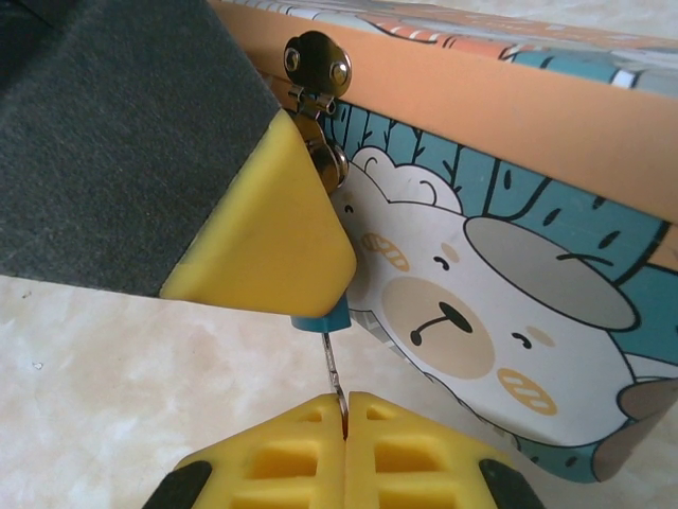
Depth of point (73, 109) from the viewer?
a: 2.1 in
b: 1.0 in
a
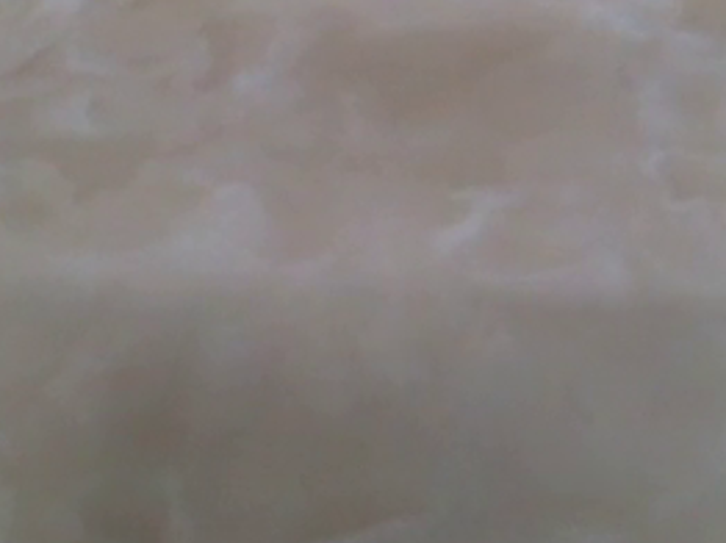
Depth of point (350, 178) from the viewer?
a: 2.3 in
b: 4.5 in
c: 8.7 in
c
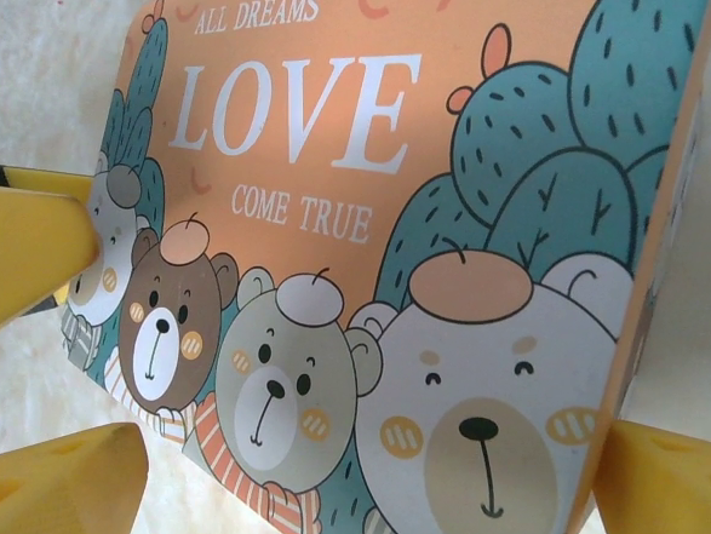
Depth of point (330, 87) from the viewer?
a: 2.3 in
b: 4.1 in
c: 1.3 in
b
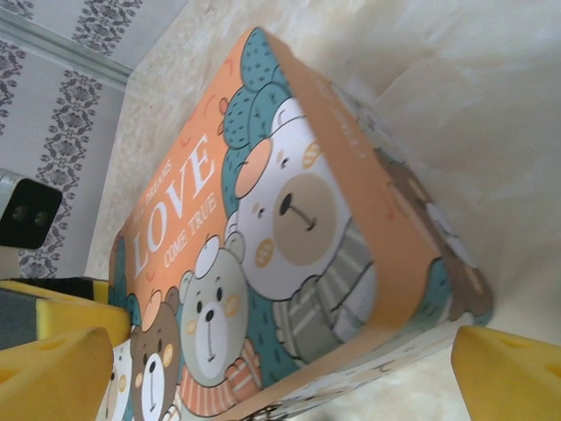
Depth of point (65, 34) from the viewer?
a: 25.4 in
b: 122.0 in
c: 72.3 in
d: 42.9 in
a
